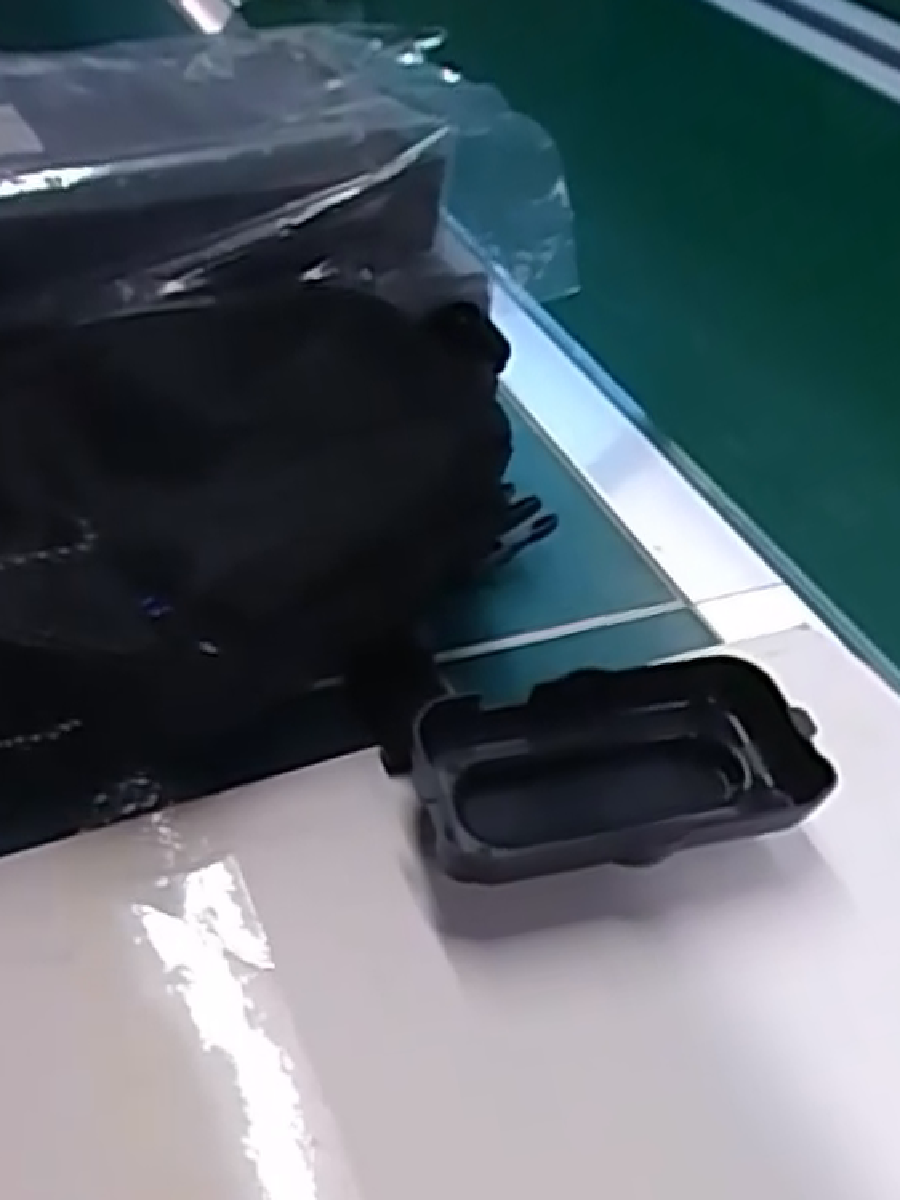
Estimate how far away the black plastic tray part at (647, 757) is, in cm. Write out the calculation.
Opposite edges: (420, 824), (835, 769)
True size ≈ 11.6 cm
Size in the image = √((835 − 420)² + (824 − 769)²) = 419 px
Focal length ≈ 1180 px
Depth = focal length × true size / size in the image = 1180 × 11.6 / 419 = 32.7 cm
